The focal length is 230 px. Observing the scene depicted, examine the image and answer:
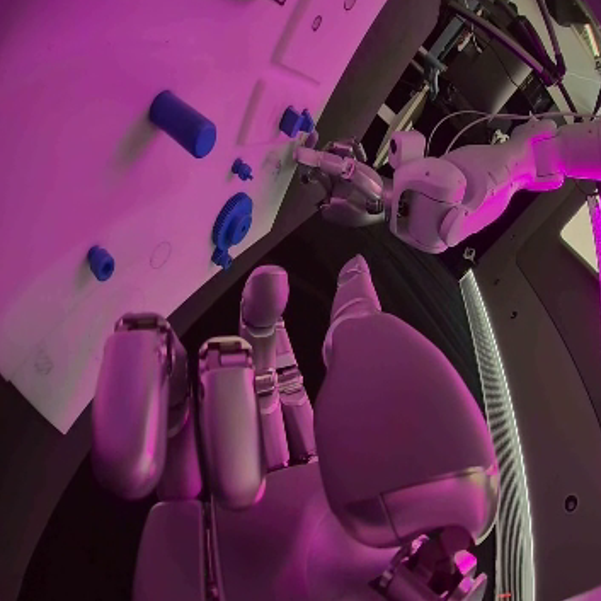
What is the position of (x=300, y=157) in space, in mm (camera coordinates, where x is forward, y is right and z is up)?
(306, -3, 163)

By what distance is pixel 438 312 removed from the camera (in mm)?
1729

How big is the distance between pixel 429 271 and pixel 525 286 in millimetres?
985

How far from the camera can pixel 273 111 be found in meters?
0.20

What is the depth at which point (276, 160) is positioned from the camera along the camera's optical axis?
0.29 meters

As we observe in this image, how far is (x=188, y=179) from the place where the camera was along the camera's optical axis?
0.548ft

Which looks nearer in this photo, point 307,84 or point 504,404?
point 307,84

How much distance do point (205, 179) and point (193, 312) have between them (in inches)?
8.25

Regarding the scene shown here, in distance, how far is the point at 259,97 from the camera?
170 mm

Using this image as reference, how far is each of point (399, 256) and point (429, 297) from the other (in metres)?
0.39

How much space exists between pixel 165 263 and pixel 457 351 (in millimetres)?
2037

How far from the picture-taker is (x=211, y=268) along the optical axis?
0.30m

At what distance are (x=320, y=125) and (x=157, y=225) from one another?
288mm

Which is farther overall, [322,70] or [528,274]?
[528,274]

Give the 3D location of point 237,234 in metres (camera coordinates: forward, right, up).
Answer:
(0.270, -0.076, 0.064)

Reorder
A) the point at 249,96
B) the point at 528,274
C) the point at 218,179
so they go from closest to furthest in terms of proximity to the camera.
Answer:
the point at 249,96 → the point at 218,179 → the point at 528,274

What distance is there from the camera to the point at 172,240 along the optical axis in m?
0.19

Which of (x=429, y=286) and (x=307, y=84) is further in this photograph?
(x=429, y=286)

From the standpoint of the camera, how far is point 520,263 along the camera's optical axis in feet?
5.47

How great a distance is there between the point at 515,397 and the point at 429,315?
34.18 inches

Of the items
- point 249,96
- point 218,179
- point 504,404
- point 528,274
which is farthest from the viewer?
point 528,274

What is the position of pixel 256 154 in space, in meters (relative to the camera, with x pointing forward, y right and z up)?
(0.235, -0.051, 0.129)

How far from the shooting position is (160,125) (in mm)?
91
